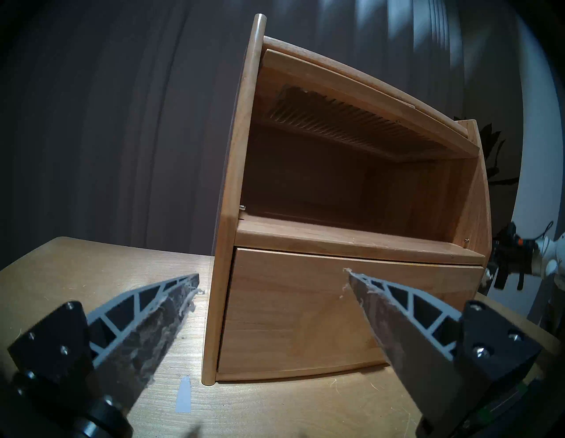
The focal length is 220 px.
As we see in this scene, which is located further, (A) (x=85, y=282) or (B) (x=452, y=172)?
(B) (x=452, y=172)

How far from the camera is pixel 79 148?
731 millimetres

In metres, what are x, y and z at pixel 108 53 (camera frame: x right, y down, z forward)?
(-0.715, -0.691, 0.692)

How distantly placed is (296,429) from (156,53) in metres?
1.186

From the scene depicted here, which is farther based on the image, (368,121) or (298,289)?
(368,121)

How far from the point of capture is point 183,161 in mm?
868

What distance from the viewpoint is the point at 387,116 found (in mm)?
257

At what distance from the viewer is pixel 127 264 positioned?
1.274 feet

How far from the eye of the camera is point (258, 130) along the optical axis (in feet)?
1.597

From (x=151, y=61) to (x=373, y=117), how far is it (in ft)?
3.154

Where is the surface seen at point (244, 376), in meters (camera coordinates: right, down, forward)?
(-0.036, 0.166, 0.206)

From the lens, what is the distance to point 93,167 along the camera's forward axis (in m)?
0.763

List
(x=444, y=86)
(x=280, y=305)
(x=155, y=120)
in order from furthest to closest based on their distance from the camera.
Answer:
(x=444, y=86) > (x=155, y=120) > (x=280, y=305)

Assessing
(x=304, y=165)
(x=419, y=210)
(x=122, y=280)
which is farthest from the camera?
(x=304, y=165)

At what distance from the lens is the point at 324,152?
550 mm

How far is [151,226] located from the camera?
87.4cm

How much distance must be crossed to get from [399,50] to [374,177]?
1.116 m

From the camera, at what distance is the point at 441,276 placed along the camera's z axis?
0.248 meters

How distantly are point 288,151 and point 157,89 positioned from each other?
69.0 centimetres

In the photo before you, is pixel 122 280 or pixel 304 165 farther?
pixel 304 165

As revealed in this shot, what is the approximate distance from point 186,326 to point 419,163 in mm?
518

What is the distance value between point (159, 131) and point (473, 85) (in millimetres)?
2073

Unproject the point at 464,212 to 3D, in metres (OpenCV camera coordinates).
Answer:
(0.315, -0.010, 0.324)
